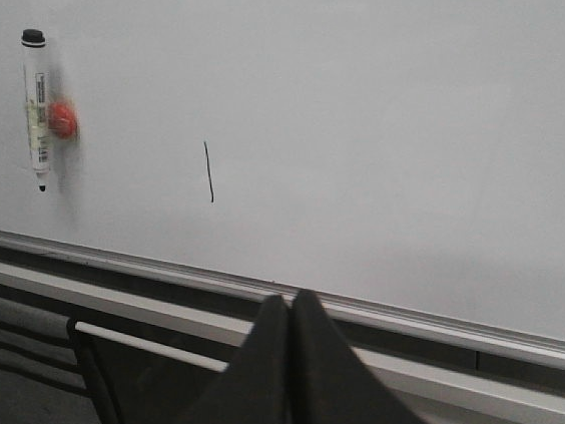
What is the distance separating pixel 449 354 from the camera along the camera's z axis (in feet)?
1.152

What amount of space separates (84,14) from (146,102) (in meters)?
0.073

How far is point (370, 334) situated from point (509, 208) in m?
0.150

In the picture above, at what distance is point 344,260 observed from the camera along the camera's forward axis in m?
0.347

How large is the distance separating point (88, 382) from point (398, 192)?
0.466m

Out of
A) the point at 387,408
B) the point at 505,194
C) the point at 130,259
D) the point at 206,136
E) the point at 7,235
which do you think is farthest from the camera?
the point at 7,235

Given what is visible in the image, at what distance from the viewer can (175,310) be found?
454 mm

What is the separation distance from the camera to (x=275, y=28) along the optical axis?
292mm

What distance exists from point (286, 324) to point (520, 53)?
0.704 feet

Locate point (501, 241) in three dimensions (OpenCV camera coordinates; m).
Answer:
(0.130, 0.017, 0.292)

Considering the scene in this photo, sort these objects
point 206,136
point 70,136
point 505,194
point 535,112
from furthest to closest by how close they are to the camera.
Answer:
point 70,136
point 206,136
point 505,194
point 535,112

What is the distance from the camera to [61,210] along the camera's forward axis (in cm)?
46.2

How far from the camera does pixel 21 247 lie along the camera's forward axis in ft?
1.703

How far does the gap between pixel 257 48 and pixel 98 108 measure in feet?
0.500

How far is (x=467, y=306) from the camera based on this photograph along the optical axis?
1.047 feet

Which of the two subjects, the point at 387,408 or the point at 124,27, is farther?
the point at 124,27

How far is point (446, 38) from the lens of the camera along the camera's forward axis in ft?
0.835

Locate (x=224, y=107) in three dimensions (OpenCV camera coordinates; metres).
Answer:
(-0.039, -0.071, 0.332)

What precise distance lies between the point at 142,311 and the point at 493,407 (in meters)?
0.307

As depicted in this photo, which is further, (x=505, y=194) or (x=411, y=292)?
(x=411, y=292)

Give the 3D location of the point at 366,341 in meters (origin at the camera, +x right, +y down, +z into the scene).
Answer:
(0.066, 0.101, 0.387)

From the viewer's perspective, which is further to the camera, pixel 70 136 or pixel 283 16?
pixel 70 136

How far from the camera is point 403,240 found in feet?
1.047
